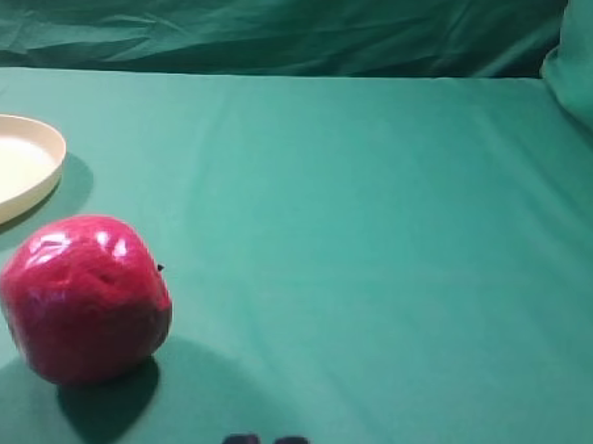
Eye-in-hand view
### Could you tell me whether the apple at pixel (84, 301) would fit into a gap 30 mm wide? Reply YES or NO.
NO

